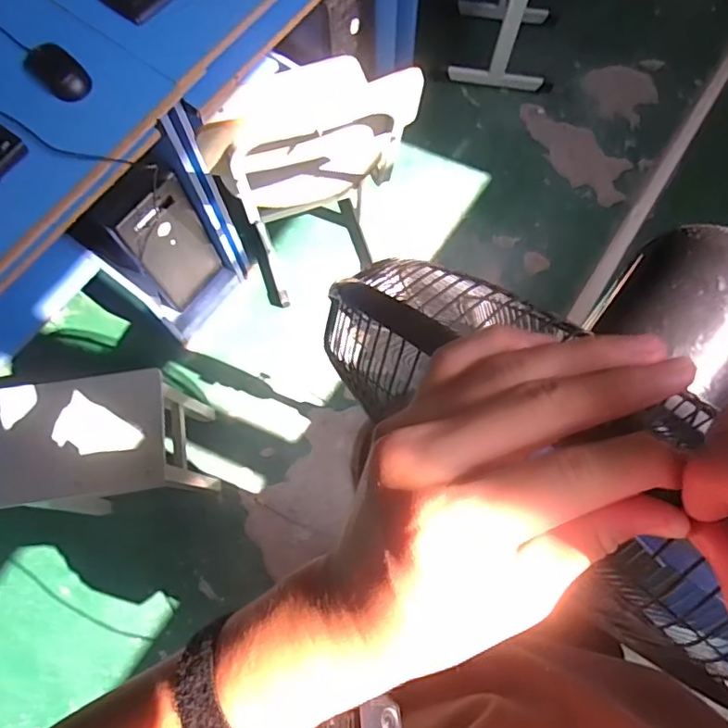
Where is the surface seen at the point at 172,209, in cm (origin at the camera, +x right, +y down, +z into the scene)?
(-42.8, -34.5, 124.4)

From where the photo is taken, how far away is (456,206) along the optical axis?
177.2 centimetres

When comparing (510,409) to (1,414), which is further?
(1,414)

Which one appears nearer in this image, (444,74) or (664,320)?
(664,320)

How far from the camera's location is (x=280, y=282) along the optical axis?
1.646m

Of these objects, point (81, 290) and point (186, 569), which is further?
point (81, 290)

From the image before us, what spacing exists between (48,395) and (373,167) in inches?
33.09

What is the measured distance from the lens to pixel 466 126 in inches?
74.15

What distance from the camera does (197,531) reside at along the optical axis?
4.679 feet

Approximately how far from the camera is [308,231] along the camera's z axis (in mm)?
1750

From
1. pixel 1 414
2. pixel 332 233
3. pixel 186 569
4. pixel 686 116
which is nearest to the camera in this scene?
pixel 1 414

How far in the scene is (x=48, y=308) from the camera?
5.193 ft

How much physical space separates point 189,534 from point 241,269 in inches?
28.92

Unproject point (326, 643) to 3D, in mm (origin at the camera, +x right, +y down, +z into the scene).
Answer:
(-14, 103, 205)

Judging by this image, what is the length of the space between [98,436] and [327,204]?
1.083m

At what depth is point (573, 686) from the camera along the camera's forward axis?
0.314 meters

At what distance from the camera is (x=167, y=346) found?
162.3 cm

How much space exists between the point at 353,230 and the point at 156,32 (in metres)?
0.839

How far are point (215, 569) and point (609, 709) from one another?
1.291 meters

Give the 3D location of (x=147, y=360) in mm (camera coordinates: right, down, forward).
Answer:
(-634, -10, 1629)

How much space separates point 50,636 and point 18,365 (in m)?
0.730

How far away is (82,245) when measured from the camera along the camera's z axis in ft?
4.382

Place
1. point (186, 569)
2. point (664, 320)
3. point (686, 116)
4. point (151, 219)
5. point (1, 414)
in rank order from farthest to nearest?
point (686, 116), point (186, 569), point (151, 219), point (1, 414), point (664, 320)
